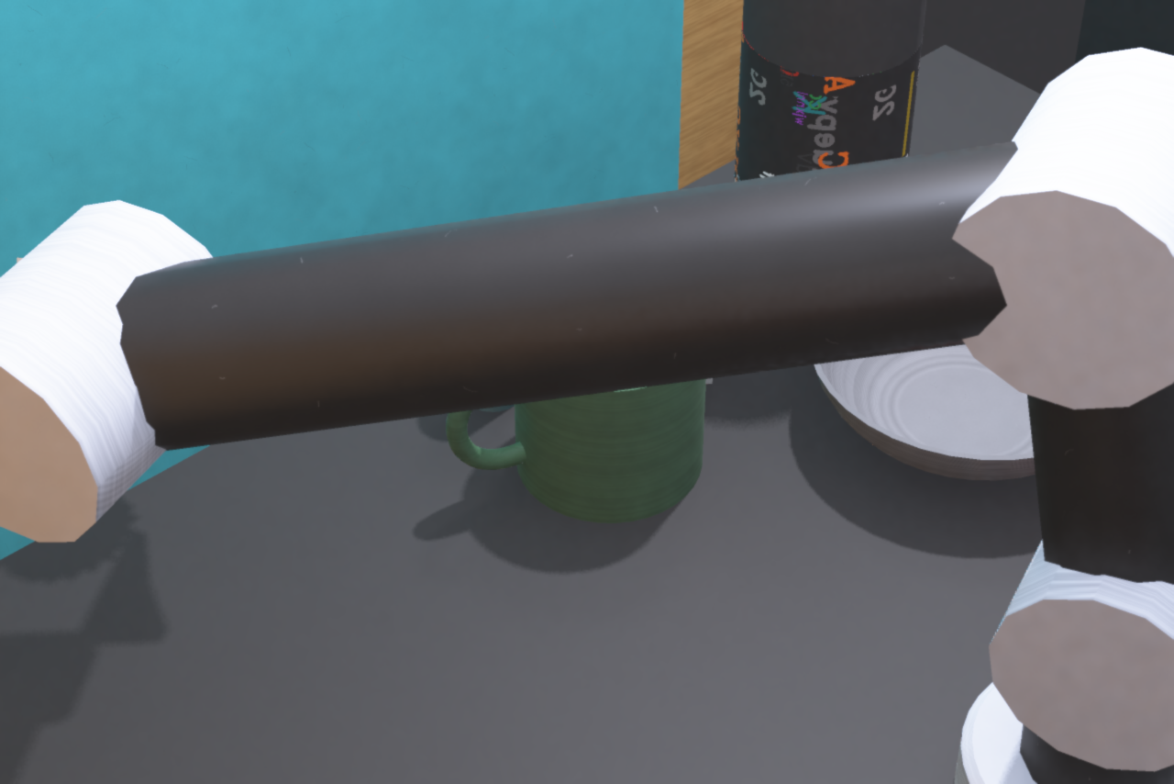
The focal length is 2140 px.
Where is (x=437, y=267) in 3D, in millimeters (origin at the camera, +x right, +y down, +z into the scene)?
(-50, -41, 710)

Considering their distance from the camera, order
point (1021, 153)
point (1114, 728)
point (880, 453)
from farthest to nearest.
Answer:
point (880, 453), point (1114, 728), point (1021, 153)

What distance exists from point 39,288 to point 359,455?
33.6cm

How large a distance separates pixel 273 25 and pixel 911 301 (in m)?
0.675

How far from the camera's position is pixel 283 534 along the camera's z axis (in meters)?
1.004

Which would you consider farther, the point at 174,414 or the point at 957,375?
the point at 957,375

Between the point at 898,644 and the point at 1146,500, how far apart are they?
235 mm

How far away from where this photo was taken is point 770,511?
39.94 inches

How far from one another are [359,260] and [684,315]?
0.112 m

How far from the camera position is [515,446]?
101.3 centimetres

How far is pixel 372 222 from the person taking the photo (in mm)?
1414

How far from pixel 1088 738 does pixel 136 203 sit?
0.697 m

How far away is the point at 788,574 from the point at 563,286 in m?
0.323

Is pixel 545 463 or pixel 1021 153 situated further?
pixel 545 463

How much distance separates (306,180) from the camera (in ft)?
4.439

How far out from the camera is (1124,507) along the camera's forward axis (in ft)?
2.417

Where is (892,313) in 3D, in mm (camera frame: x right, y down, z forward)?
(99, -25, 693)

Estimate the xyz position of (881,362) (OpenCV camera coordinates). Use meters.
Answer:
(0.149, -0.015, 1.082)

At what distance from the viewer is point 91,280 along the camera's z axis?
72.7 cm

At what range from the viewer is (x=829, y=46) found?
1.003 meters

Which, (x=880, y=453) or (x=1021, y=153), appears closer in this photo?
(x=1021, y=153)

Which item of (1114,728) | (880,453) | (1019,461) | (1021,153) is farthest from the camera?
(880,453)

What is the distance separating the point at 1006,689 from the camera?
0.797 meters
